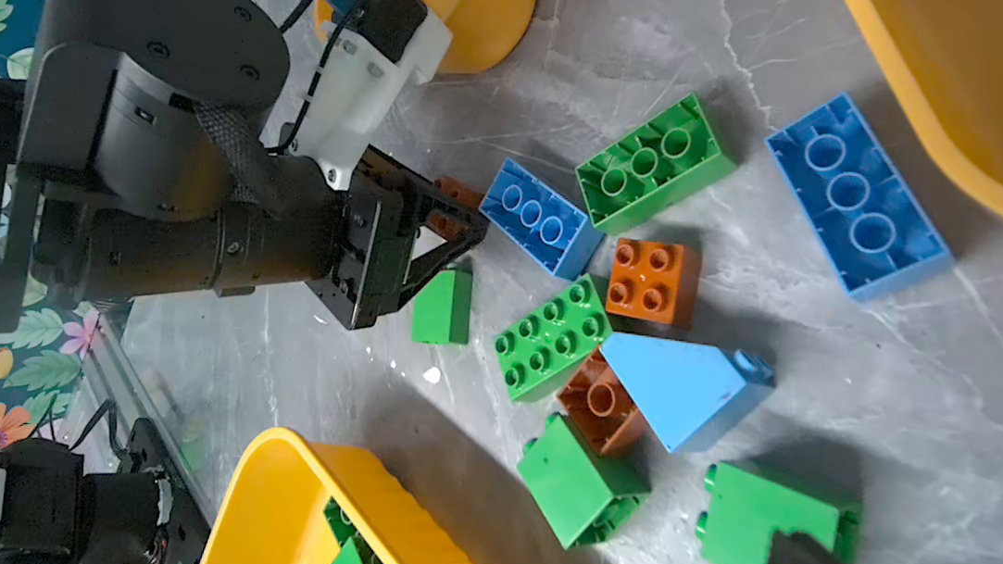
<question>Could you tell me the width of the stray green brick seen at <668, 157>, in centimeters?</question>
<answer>3.6 cm</answer>
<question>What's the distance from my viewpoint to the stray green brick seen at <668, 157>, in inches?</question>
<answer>10.7 in</answer>
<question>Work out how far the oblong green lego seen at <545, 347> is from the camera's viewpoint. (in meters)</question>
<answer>0.294 m</answer>
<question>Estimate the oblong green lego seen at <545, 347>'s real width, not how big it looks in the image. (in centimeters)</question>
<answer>3.1 cm</answer>
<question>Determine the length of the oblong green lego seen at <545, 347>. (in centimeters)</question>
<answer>6.1 cm</answer>
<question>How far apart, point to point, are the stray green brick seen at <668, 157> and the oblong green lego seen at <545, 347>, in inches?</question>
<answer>3.9 in</answer>
